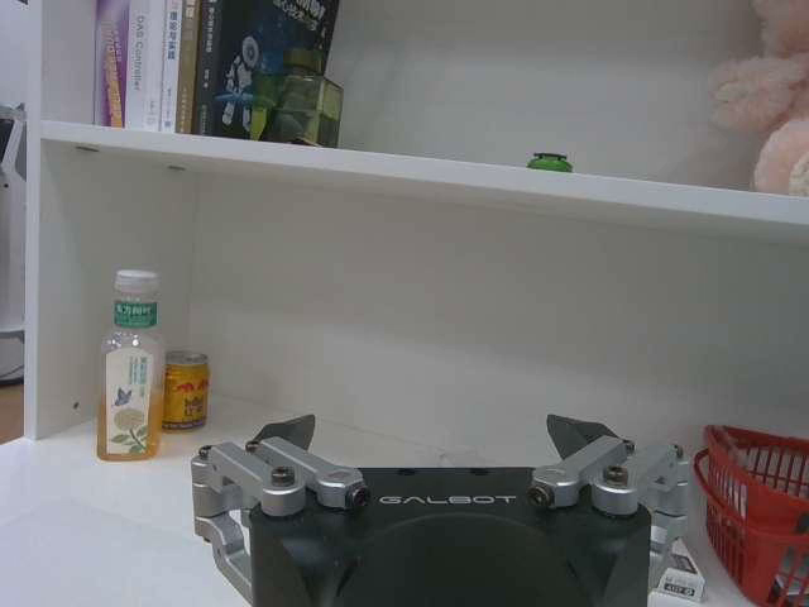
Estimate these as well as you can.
The span of the bottle near column 133, row 350 along its longest direction is 20 cm.
Seen from the camera, of the small can near column 183, row 407 and the bottle near column 133, row 350 the further one is the small can.
